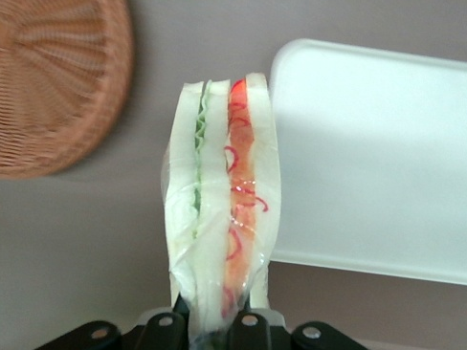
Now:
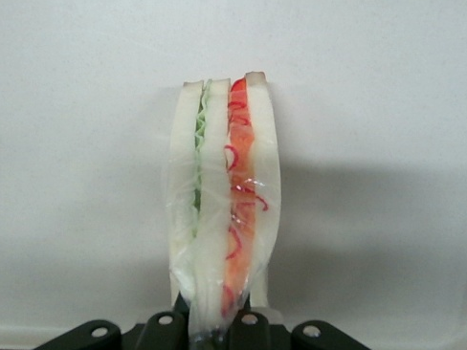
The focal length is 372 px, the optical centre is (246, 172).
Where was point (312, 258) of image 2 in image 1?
[450, 227]
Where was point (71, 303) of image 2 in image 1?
[314, 240]
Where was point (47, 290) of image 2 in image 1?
[303, 232]
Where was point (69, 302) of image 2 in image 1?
[313, 240]
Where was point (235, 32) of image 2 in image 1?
[437, 108]
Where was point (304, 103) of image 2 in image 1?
[465, 146]
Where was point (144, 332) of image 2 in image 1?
on the gripper
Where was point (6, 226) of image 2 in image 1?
[290, 197]
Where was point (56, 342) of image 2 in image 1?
on the gripper
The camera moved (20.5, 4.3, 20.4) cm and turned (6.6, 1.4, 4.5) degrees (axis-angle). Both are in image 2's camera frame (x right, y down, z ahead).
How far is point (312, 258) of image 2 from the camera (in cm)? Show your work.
In image 1: (450, 227)
Lens distortion: small
With the camera's turn undone = (450, 227) rotated by (-6.6, -1.4, -4.5) degrees = (448, 255)
Parallax in x = 448 - 312 = 136 px
Pixels from centre = 448 - 246 = 202 px
Depth = (focal length * move right - pixels from centre * move ahead) / parallax = (372 * 20.5 - 202 * 20.4) / 136 = (7626 - 4120.8) / 136 = 3505.2 / 136 = 25.8 cm
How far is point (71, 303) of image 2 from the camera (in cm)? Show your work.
In image 1: (314, 240)
Lens distortion: small
With the camera's turn undone = (314, 240) rotated by (-6.6, -1.4, -4.5) degrees = (313, 280)
Parallax in x = 313 - 71 = 242 px
Pixels from centre = 313 - 246 = 67 px
Depth = (focal length * move right - pixels from centre * move ahead) / parallax = (372 * 20.5 - 67 * 20.4) / 242 = (7626 - 1366.8) / 242 = 6259.2 / 242 = 25.9 cm
